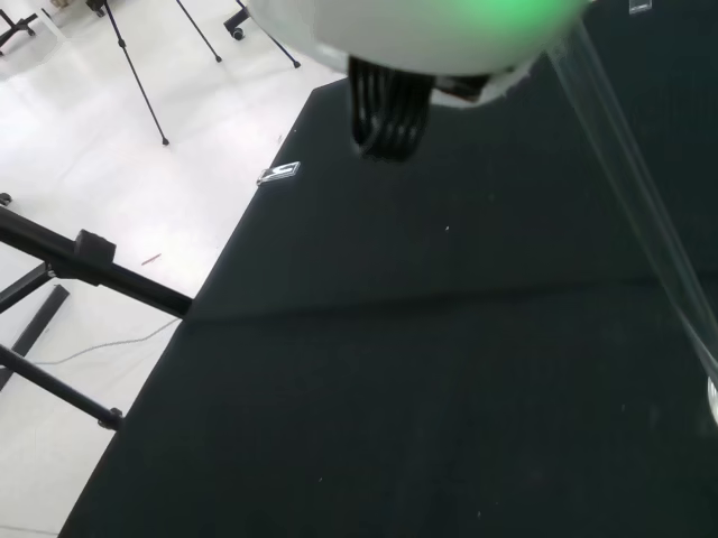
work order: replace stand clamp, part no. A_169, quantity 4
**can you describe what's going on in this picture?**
a dark cloth-covered table fills most of the view, with a pale, shiny floor and some black stand legs off to the left. a blurry white device with a green glow and a bundle of black cable hangs in at the top. a clear strip or tube runs down the right side.

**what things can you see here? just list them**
dark tablecloth, clear clips, black stands, pale floor, white device, black cable, clear strip

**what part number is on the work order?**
the part number is A_169.

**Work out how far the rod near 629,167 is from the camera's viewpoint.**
0.450 meters.

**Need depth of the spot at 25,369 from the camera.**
0.955 meters.

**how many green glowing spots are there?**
just one

